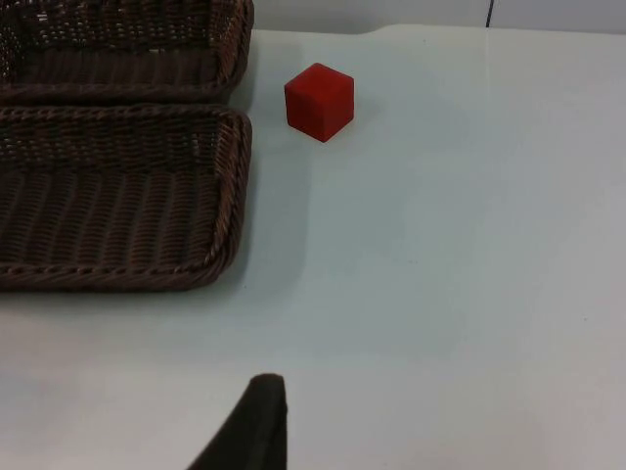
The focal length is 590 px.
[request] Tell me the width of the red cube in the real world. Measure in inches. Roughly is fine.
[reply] ~3 inches.
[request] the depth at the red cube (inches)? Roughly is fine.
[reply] ~22 inches.
